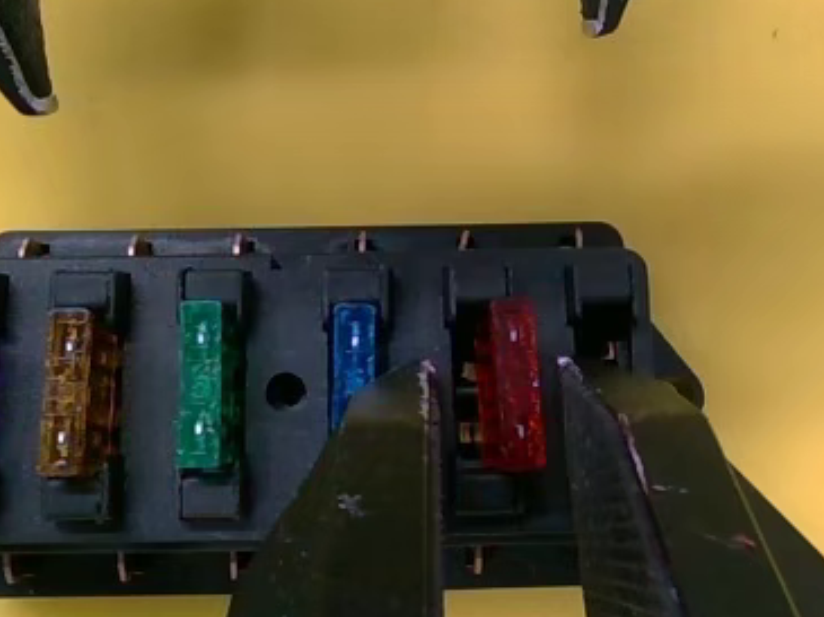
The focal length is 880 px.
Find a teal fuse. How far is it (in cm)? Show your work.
Pixel: (206, 428)
Endpoints: (208, 301), (208, 471)
Size in the image = 471 - 301 = 170 px
True size ≈ 2.0 cm
Distance from the camera = focal length · true size / size in the image = 880 · 2.0 / 170 = 10.4 cm
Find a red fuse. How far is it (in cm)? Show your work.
Pixel: (506, 353)
Endpoints: (504, 299), (514, 470)
Size in the image = √((514 - 504)² + (470 - 299)²) = 171 px
True size ≈ 2.1 cm
Distance from the camera = focal length · true size / size in the image = 880 · 2.1 / 171 = 10.8 cm
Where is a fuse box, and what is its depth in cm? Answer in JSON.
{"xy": [127, 403], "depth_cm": 10.7}
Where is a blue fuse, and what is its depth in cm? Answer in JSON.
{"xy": [353, 319], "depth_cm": 10.7}
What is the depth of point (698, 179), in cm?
13.8
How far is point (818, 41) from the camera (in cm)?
14.3
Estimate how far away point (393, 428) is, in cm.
8.5
